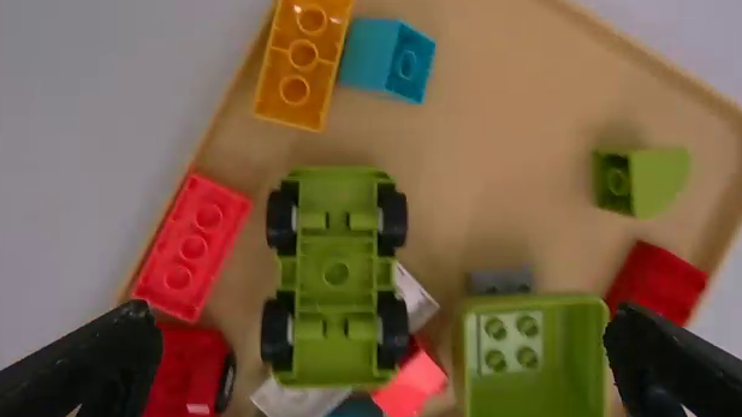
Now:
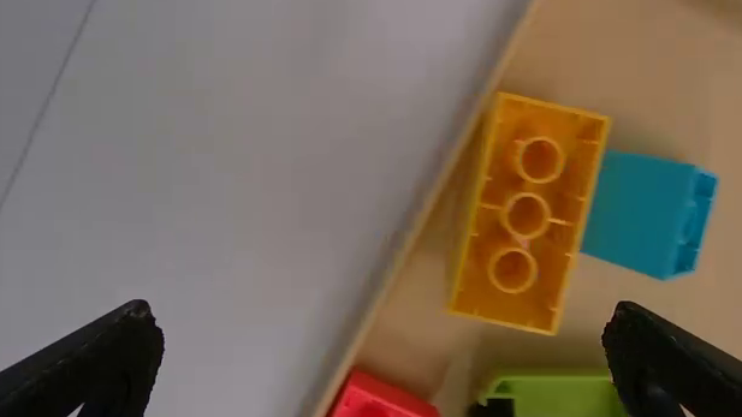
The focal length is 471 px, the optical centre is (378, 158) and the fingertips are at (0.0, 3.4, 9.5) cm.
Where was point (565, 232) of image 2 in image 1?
[328, 67]
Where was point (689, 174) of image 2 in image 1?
[396, 26]
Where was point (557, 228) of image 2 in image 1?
[322, 64]
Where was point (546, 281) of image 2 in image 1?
[315, 97]
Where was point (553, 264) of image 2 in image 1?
[320, 87]
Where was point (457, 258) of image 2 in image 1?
[257, 81]
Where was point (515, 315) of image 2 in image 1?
[296, 119]
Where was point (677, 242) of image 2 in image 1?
[396, 74]
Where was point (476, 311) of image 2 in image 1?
[270, 115]
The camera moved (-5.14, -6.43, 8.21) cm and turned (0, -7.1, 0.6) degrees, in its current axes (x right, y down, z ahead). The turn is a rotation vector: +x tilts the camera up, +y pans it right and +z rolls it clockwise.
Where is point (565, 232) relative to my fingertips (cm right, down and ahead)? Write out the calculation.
Match in image 1: (328, 67)
Lens distortion: small
With the camera's turn undone = (328, 67) rotated by (0, 7.1, -0.6) degrees = (386, 68)
Shift in x = 386 - 565 = -179 px
Pixels from centre = 386 - 378 = 8 px
Depth = (focal length · move right - pixels from centre · move ahead) / shift = (471 · (-5.14) - 8 · 8.21) / (-179) = (-2420.94 - 65.68) / (-179) = -2486.62 / (-179) = 13.9 cm
Right of the camera = (x - centre x) · depth / focal length = (565 - 378) · 13.9 / 471 = 5.5 cm
Down from the camera = (y - centre y) · depth / focal length = (232 - 158) · 13.9 / 471 = 2.2 cm
Offset = (right, down, depth) - fingertips = (5.5, 2.2, 13.9) - (0.0, 3.4, 9.5) = (5.5, -1.2, 4.4) cm
Between the fingers? no
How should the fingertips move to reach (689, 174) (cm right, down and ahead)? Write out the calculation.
Match in image 1: (396, 26)
Lens distortion: small
With the camera's turn undone = (396, 26) rotated by (0, 7.1, -0.6) degrees = (454, 24)
Shift in x = 454 - 689 = -235 px
Pixels from centre = 454 - 378 = 76 px
Depth = (focal length · move right - pixels from centre · move ahead) / shift = (471 · (-5.14) - 76 · 8.21) / (-235) = (-2420.94 - 623.96) / (-235) = -3044.9 / (-235) = 13.0 cm
Right of the camera = (x - centre x) · depth / focal length = (689 - 378) · 13.0 / 471 = 8.6 cm
Down from the camera = (y - centre y) · depth / focal length = (174 - 158) · 13.0 / 471 = 0.4 cm
Offset = (right, down, depth) - fingertips = (8.6, 0.4, 13.0) - (0.0, 3.4, 9.5) = (8.6, -3.0, 3.5) cm
Between the fingers? no
